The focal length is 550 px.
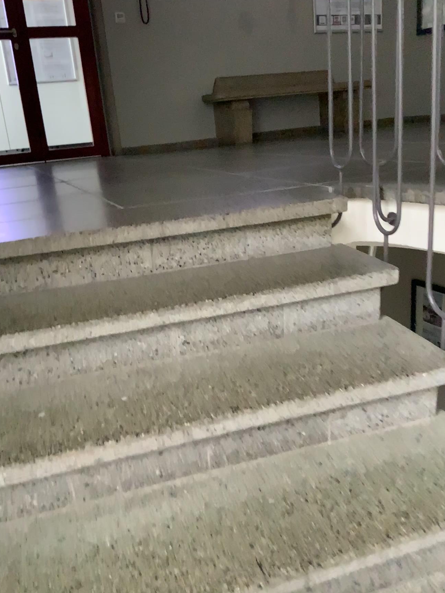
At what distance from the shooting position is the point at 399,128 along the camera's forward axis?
170 cm

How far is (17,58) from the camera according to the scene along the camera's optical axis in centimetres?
454

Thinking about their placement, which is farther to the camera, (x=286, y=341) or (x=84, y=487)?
(x=286, y=341)

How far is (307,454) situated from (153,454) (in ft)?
1.22

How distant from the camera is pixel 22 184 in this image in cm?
302

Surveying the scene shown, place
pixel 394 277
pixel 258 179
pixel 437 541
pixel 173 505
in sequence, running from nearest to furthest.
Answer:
pixel 437 541 < pixel 173 505 < pixel 394 277 < pixel 258 179

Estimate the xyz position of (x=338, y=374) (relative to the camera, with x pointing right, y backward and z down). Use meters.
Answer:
(0.29, -1.36, 0.19)

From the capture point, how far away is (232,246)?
5.78 ft

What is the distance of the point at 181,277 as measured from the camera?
1.65 metres

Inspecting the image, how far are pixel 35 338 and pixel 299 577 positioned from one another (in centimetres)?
80

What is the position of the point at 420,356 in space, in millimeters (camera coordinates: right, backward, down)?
(505, -1398, 154)

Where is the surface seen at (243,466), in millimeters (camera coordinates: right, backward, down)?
(48, -1279, 397)

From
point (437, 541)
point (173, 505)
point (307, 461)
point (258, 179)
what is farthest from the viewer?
point (258, 179)

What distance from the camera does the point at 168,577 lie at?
101 cm

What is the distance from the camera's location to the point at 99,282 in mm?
1647

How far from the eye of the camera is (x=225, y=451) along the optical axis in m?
1.27

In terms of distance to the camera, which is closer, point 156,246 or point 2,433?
point 2,433

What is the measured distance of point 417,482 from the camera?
119cm

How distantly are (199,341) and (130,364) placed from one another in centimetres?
19

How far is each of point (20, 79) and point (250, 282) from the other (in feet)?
12.8

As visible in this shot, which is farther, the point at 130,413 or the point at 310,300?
the point at 310,300

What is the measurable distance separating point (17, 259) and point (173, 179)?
115 cm

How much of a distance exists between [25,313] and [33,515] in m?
0.53
